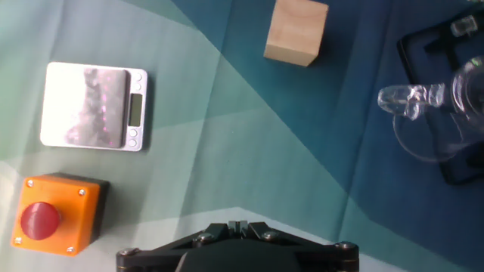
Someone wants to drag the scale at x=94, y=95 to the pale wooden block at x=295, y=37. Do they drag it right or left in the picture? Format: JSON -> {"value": "right"}
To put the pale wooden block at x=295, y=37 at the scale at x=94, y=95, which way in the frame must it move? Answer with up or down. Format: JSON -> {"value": "down"}
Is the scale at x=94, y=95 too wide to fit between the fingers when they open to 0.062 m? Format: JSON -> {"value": true}
